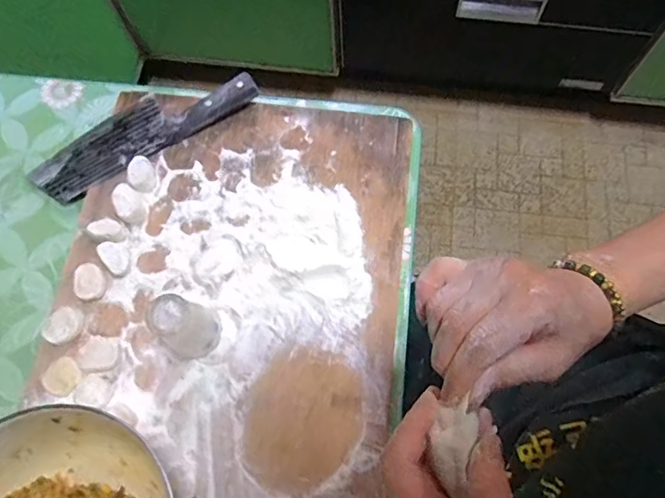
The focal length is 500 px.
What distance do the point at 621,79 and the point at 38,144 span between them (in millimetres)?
1068

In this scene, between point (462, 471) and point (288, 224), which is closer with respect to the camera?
point (462, 471)

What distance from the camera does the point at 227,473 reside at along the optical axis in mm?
470

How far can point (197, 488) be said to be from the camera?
0.468 metres

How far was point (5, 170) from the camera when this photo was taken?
0.617 m

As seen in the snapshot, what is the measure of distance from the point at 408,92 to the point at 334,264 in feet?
2.823

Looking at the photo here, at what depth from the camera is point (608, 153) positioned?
3.720 ft

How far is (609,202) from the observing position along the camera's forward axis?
1098 mm

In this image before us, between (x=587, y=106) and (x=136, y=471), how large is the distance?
3.887ft

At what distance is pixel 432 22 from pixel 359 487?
928 mm

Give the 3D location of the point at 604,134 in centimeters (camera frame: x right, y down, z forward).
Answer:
(64.9, -27.3, 115.5)

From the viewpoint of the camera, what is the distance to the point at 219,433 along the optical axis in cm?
48.4

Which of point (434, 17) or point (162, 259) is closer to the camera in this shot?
point (162, 259)

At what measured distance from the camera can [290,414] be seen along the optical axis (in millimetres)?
485

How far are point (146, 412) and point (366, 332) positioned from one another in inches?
8.92

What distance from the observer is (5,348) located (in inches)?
21.26

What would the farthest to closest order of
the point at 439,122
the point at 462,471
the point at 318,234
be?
the point at 439,122, the point at 318,234, the point at 462,471

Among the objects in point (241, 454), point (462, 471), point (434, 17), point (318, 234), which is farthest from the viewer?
point (434, 17)

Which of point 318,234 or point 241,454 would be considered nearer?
point 241,454

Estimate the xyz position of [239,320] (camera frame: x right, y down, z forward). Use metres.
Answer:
(-0.095, 0.074, 0.520)

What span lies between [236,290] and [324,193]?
144mm

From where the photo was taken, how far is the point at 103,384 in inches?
19.61

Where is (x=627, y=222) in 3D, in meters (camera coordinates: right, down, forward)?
(0.659, -0.060, 1.078)
